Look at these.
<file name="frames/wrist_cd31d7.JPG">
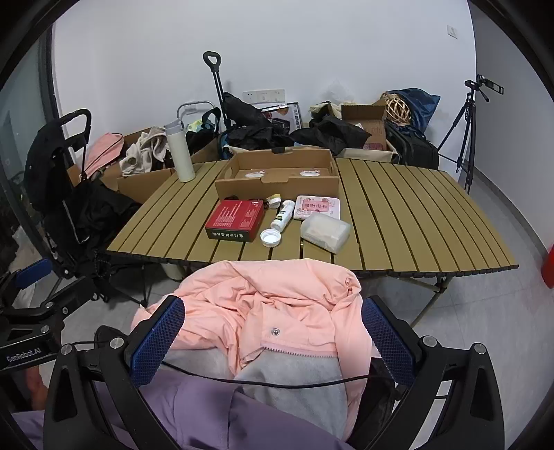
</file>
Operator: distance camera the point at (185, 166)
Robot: 66.6 centimetres
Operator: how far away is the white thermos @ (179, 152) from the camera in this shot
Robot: 62.5 centimetres
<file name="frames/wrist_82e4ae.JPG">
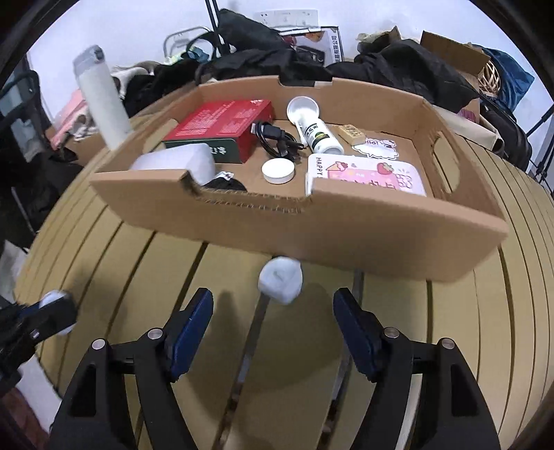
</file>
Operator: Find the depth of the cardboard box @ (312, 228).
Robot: 11.0 centimetres
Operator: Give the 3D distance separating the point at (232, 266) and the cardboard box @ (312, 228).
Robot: 6.8 centimetres
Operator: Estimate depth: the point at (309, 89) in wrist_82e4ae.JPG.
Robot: 21.7 centimetres
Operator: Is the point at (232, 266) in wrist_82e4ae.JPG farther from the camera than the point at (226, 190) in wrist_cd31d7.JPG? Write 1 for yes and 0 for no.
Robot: 0
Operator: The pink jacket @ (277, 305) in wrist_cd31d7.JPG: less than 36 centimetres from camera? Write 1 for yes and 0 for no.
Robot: 1
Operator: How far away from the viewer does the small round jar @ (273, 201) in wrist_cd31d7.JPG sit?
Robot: 50.0 centimetres
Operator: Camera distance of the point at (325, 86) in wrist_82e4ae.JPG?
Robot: 20.8 centimetres
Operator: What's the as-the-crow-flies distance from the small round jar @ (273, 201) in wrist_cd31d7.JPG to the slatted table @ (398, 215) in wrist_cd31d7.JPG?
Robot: 31.4 centimetres
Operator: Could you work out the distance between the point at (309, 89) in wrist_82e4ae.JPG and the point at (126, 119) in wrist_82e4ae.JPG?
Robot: 32.4 centimetres
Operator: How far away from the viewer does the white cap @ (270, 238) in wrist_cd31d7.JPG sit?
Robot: 42.5 centimetres
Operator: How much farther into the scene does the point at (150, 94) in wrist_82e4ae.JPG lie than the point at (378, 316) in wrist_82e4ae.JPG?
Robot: 32.0 centimetres
